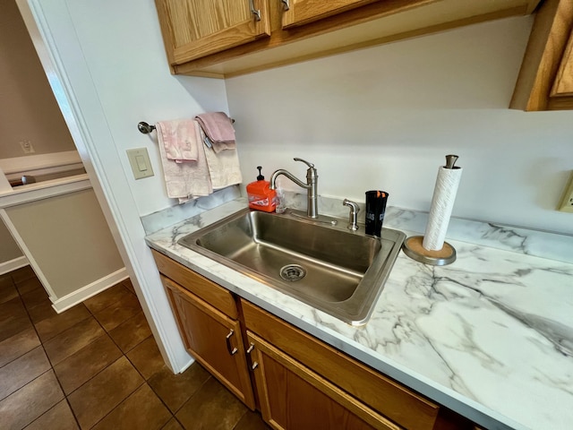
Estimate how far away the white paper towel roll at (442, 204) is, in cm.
72.3
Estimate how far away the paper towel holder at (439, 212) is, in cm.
77.6
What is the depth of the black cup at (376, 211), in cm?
87.5
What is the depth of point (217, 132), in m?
1.13
